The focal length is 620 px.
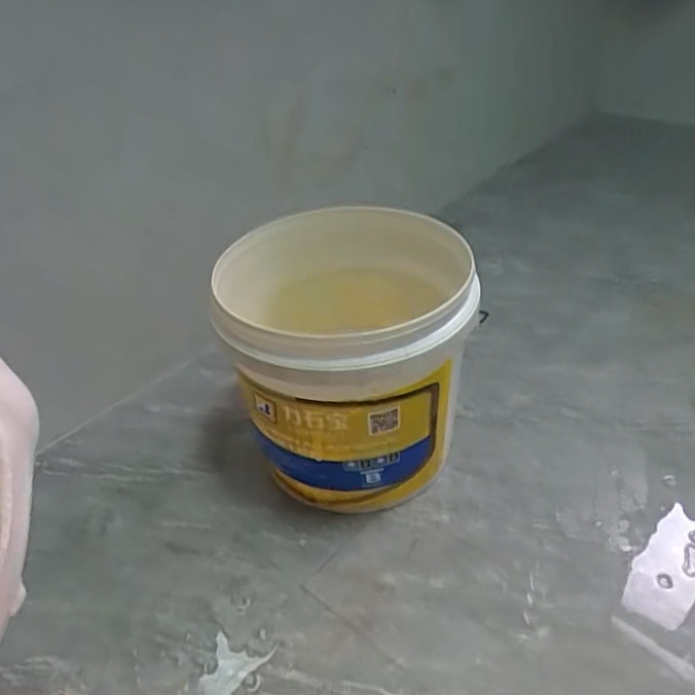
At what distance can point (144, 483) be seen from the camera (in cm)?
71.6

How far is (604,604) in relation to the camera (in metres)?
0.555

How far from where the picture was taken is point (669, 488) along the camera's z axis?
64.6 centimetres

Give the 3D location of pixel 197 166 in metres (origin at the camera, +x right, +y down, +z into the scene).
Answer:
(-0.238, -0.289, 0.981)

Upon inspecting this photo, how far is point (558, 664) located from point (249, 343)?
382mm

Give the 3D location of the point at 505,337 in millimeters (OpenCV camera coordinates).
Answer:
(220, -14, 859)

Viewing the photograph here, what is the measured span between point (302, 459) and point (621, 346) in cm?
47.8

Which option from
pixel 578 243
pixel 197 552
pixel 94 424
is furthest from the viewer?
pixel 578 243

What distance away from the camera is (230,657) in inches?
21.43

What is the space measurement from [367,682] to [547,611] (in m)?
0.175

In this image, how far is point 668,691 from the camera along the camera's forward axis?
0.499 m

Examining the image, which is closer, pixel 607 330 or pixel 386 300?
pixel 386 300

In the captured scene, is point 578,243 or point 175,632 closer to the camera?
point 175,632

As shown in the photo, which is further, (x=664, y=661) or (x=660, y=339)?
(x=660, y=339)

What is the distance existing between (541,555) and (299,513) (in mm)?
250

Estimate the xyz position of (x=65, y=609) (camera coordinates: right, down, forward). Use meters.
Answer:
(-0.271, 0.251, 0.591)

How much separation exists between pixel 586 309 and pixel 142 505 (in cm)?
65.5

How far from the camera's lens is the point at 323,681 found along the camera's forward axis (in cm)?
52.3

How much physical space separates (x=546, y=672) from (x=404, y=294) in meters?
0.422

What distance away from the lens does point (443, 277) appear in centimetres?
71.9

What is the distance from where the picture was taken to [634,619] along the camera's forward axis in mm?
543

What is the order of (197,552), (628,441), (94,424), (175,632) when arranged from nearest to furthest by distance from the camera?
(175,632), (197,552), (628,441), (94,424)

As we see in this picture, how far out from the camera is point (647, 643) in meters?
0.530
